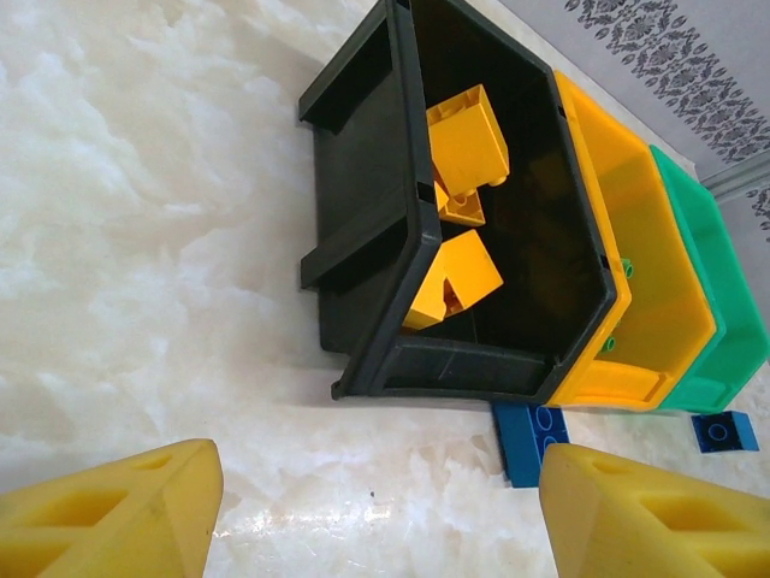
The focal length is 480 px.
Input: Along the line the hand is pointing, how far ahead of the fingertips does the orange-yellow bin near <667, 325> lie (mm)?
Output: about 190 millimeters
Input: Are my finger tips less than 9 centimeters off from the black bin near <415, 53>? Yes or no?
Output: no
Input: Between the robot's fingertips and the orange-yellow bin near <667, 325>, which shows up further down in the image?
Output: the robot's fingertips
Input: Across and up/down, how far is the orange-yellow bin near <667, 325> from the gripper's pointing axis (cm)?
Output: right: 18.1 centimeters, then down: 7.7 centimeters
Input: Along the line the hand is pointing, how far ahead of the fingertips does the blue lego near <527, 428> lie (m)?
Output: about 0.112 meters
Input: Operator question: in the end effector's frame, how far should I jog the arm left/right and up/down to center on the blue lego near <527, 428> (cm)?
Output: right: 7.3 centimeters, then down: 9.1 centimeters
